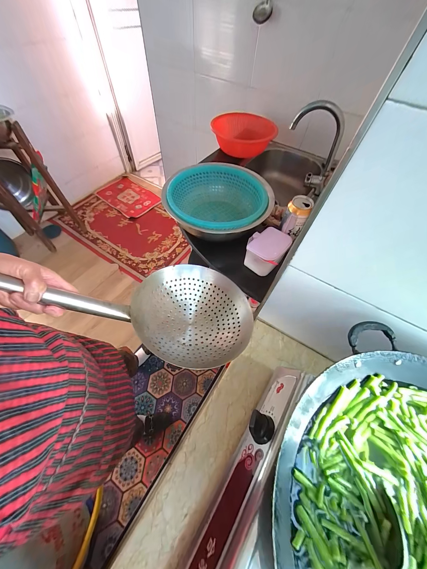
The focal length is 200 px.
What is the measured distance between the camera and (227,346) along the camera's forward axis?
46.6 centimetres

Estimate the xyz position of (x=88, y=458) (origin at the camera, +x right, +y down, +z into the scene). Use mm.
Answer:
(-238, 331, 387)

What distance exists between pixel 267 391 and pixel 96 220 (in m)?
2.01

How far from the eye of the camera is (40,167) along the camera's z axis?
126.5 centimetres

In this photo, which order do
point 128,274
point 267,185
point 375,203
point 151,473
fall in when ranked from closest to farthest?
point 375,203, point 267,185, point 151,473, point 128,274

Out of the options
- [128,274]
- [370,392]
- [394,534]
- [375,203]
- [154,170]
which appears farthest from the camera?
[154,170]

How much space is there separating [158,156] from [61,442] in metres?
2.34

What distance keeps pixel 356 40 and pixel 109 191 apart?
1938 mm

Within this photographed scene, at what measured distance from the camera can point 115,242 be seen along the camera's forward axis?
179.1 centimetres

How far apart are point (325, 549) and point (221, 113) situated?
1350 millimetres

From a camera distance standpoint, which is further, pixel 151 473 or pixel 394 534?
pixel 151 473

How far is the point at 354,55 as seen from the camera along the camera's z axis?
89.8cm

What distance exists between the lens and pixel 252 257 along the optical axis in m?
0.59

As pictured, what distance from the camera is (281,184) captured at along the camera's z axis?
115.6cm

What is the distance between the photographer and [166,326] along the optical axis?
492mm

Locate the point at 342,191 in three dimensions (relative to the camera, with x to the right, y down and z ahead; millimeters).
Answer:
(244, -175, 382)

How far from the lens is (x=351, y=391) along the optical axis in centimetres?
32.6

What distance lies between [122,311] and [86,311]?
61 mm

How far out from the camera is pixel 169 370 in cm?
115.9

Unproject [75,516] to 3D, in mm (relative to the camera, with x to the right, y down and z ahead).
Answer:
(-476, 803, 700)

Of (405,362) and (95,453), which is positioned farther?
(95,453)

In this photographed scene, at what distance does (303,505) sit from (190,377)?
945 mm

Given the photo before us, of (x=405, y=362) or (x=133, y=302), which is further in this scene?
(x=133, y=302)
